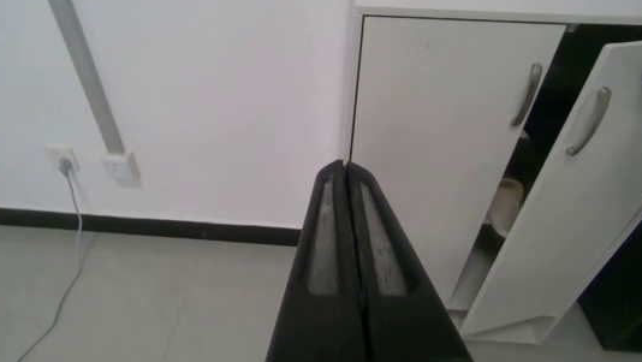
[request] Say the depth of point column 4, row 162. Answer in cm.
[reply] Around 102.3 cm
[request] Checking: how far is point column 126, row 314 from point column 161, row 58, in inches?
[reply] Around 25.1 in
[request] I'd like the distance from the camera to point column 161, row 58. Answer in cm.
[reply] Around 81.2 cm
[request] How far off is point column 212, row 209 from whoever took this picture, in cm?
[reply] Around 108.6 cm
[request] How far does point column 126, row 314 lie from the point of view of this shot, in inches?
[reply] Around 38.2 in
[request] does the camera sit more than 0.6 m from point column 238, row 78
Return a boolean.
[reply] True
